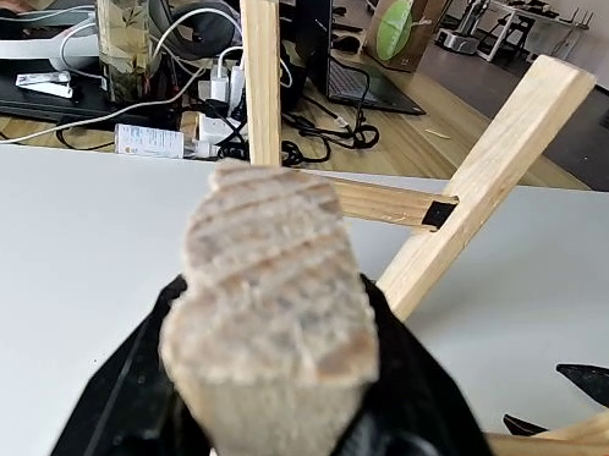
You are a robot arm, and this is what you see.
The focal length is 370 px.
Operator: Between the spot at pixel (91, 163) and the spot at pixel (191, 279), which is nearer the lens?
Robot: The spot at pixel (191, 279)
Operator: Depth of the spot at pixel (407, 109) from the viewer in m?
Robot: 0.83 m
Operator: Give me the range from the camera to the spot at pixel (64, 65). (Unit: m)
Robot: 0.52 m
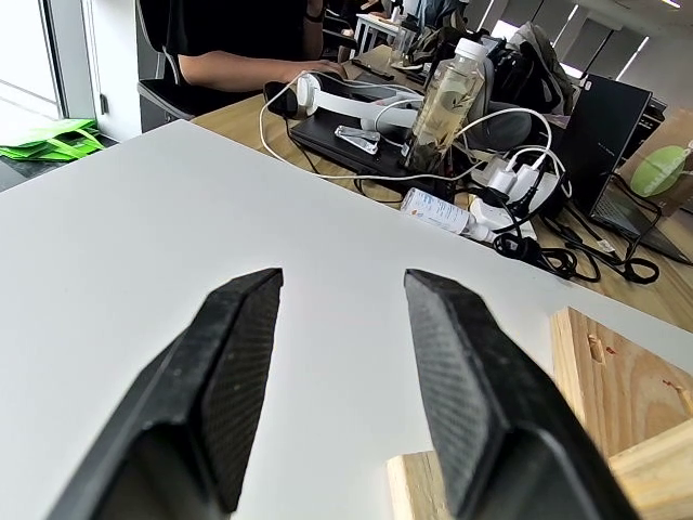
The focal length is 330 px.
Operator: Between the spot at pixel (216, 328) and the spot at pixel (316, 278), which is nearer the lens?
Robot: The spot at pixel (216, 328)
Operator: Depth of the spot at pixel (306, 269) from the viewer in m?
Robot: 0.32 m
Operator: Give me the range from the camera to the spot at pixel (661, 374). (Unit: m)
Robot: 0.32 m
